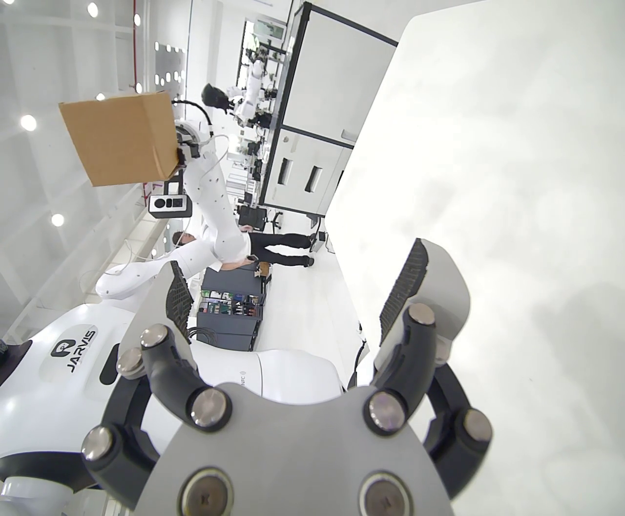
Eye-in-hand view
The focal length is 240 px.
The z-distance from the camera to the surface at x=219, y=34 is 5183 mm.
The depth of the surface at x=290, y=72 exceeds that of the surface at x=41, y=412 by 463 mm.
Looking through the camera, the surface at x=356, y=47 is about 748 mm away.
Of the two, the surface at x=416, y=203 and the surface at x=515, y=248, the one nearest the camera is the surface at x=515, y=248.
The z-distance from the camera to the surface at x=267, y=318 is 5353 mm.
